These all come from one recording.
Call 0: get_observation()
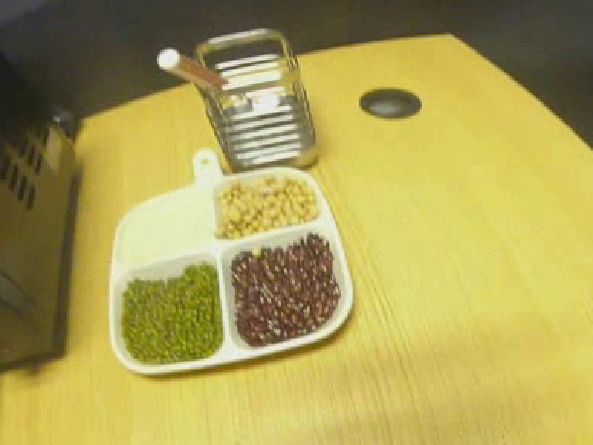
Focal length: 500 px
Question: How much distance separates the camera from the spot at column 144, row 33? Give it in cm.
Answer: Around 46.3 cm.

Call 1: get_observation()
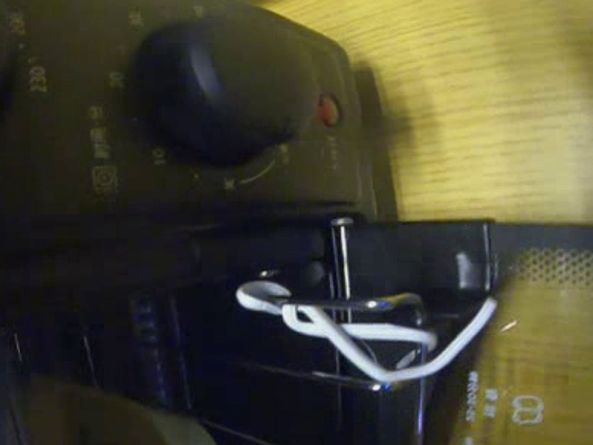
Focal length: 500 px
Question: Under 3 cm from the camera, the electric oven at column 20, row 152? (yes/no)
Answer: No.

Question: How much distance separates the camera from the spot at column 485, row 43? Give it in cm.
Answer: 14.0 cm or so.

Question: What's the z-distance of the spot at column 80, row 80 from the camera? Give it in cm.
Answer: The depth is 7.8 cm.

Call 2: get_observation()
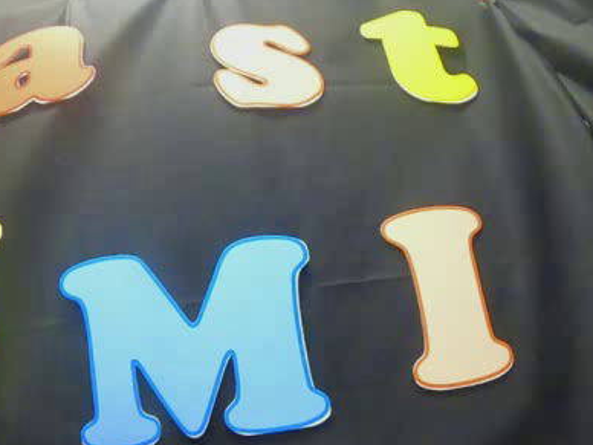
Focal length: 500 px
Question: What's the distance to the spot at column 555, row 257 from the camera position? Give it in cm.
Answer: Approximately 79.5 cm.

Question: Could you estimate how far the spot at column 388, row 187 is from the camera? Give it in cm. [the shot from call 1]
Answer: About 17.1 cm.

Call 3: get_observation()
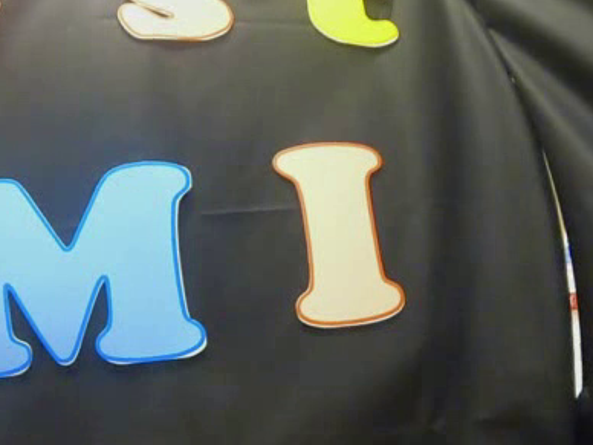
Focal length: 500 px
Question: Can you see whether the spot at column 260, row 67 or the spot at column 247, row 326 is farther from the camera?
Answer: I'd go with the spot at column 260, row 67.

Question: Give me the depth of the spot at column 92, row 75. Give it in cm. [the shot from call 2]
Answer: I'd say 79.3 cm.

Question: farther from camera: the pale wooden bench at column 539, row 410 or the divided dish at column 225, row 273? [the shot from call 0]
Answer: The divided dish lies farther out.

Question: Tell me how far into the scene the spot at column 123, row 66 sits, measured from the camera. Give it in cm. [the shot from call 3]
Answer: About 70.5 cm from the camera.

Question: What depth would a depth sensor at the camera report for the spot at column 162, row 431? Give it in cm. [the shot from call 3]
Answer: The depth is 57.8 cm.

